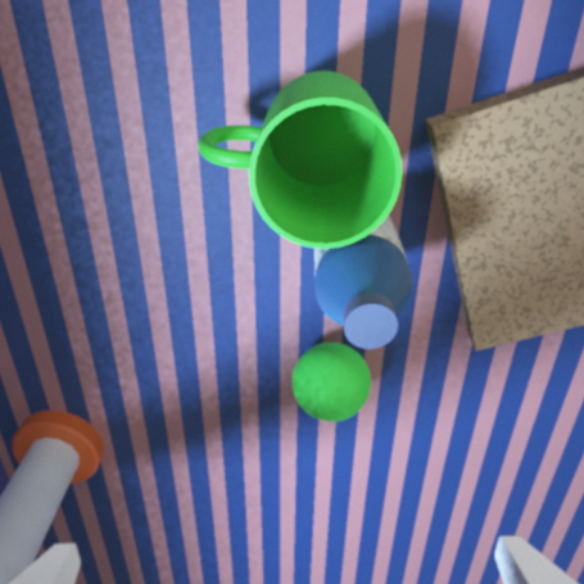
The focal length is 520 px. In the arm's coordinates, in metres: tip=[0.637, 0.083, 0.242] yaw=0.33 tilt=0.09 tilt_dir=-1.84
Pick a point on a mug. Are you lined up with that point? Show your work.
Mug: at (317, 161)
Going straight down, the gripper lands at: (304, 166)
Offset right in the image ≈ 0.010 m
Offset up in the image ≈ 0.004 m
Image right, in the arm's axes = (cos(yaw), sin(yaw)) = (cos(0.33), sin(0.33)) = (0.946, 0.324)
Image up, in the arm's axes = (-sin(yaw), cos(yaw)) = (-0.324, 0.946)
Move = offset right · image right + offset up · image up = 0.010 · (0.946, 0.324) + 0.004 · (-0.324, 0.946) = (0.008, 0.007) m
Target = tip + move = (0.637, 0.083) + (0.008, 0.007) = (0.645, 0.090) m
Length of the move = √(0.008² + 0.007²) = 0.011 m
Lined up (within 0.02 m)? 0.011 < 0.02, so yes
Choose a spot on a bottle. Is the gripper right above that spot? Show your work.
Bottle: at (365, 285)
Going straight down, the gripper lands at: (304, 166)
Offset right in the image ≈ 0.038 m
Offset up in the image ≈ -0.034 m
Image right, in the arm's axes = (cos(yaw), sin(yaw)) = (cos(0.33), sin(0.33)) = (0.946, 0.324)
Image up, in the arm's axes = (-sin(yaw), cos(yaw)) = (-0.324, 0.946)
Move = offset right · image right + offset up · image up = 0.038 · (0.946, 0.324) + (-0.034) · (-0.324, 0.946) = (0.047, -0.020) m
Target = tip + move = (0.637, 0.083) + (0.047, -0.020) = (0.684, 0.063) m
Length of the move = √(0.047² + (-0.020)²) = 0.051 m
Lined up (within 0.02 m)? 0.051 ≥ 0.02, so no
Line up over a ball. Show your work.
Ball: at (331, 381)
Going straight down, the gripper lands at: (304, 166)
Offset right in the image ≈ 0.025 m
Offset up in the image ≈ -0.160 m
Image right, in the arm's axes = (cos(yaw), sin(yaw)) = (cos(0.33), sin(0.33)) = (0.946, 0.324)
Image up, in the arm's axes = (-sin(yaw), cos(yaw)) = (-0.324, 0.946)
Move = offset right · image right + offset up · image up = 0.025 · (0.946, 0.324) + (-0.160) · (-0.324, 0.946) = (0.075, -0.143) m
Target = tip + move = (0.637, 0.083) + (0.075, -0.143) = (0.712, -0.060) m
Length of the move = √(0.075² + (-0.143)²) = 0.161 m
Lined up before moving (within 0.02 m)? 0.161 ≥ 0.02, so no
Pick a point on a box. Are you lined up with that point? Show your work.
Box: at (575, 194)
Going straight down, the gripper lands at: (304, 166)
Offset right in the image ≈ 0.195 m
Offset up in the image ≈ -0.013 m
Image right, in the arm's axes = (cos(yaw), sin(yaw)) = (cos(0.33), sin(0.33)) = (0.946, 0.324)
Image up, in the arm's axes = (-sin(yaw), cos(yaw)) = (-0.324, 0.946)
Move = offset right · image right + offset up · image up = 0.195 · (0.946, 0.324) + (-0.013) · (-0.324, 0.946) = (0.189, 0.051) m
Target = tip + move = (0.637, 0.083) + (0.189, 0.051) = (0.826, 0.134) m
Length of the move = √(0.189² + 0.051²) = 0.196 m
Lined up (within 0.02 m)? 0.196 ≥ 0.02, so no
